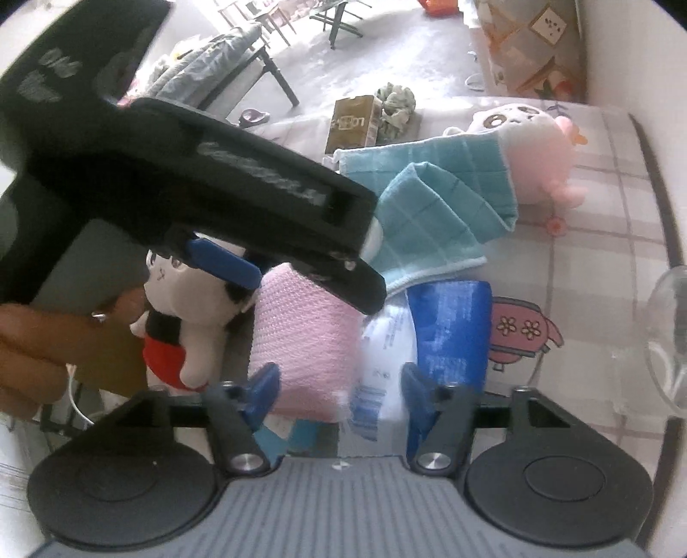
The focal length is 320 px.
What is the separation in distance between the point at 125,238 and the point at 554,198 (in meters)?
0.239

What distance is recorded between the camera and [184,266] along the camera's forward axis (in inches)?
9.10

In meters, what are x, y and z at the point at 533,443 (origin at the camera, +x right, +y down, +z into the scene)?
(0.042, 0.033, 0.056)

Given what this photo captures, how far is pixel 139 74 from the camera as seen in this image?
98.7 centimetres

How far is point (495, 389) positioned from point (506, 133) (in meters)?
0.175

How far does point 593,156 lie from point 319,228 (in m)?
0.298

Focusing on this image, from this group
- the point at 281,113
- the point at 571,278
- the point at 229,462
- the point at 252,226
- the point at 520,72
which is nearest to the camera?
the point at 229,462

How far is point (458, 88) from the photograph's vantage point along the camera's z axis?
0.980 metres

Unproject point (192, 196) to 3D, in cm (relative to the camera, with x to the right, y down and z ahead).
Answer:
(-3.8, -2.4, 7.3)

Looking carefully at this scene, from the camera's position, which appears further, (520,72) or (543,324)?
(520,72)

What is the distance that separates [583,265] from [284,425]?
24.1cm

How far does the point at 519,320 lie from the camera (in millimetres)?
200

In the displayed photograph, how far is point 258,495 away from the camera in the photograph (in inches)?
1.82

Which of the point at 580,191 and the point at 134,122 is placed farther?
the point at 580,191

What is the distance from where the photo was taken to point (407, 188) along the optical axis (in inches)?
8.35

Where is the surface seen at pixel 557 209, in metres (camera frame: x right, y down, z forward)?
(0.178, -0.069, 0.217)

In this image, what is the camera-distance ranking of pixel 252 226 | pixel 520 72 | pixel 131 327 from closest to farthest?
pixel 252 226 → pixel 131 327 → pixel 520 72

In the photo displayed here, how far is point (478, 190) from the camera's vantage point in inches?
8.37

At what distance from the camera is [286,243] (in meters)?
0.086

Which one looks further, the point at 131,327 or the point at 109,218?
the point at 131,327

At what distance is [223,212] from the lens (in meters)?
0.077

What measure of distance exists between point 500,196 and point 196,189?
0.203m

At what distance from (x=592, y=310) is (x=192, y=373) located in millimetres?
301
